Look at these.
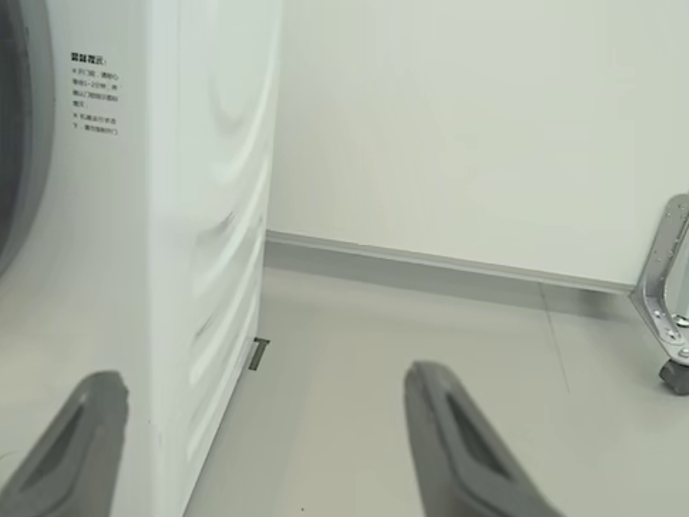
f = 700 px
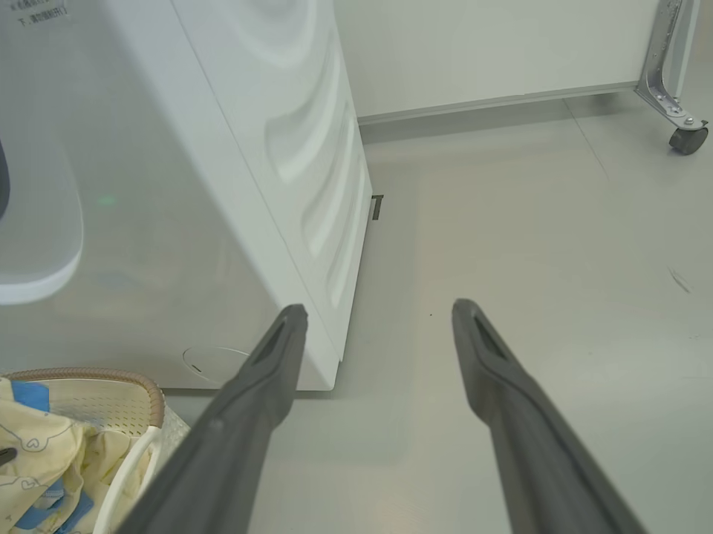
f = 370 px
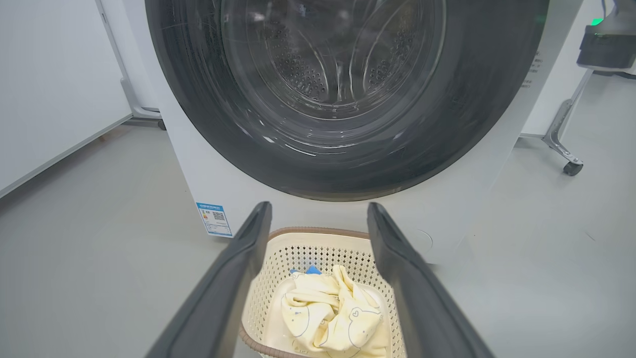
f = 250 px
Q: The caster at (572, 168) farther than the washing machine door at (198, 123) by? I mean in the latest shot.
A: About 485 mm
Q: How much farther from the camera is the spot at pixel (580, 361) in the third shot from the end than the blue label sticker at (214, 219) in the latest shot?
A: 522 mm
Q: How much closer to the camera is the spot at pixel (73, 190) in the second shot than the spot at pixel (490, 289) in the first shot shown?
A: 1037 mm
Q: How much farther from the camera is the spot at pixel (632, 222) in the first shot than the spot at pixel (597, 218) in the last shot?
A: 448 mm
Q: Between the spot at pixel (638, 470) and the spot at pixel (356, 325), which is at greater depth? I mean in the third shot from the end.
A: The spot at pixel (356, 325)
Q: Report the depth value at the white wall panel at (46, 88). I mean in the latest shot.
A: About 795 mm
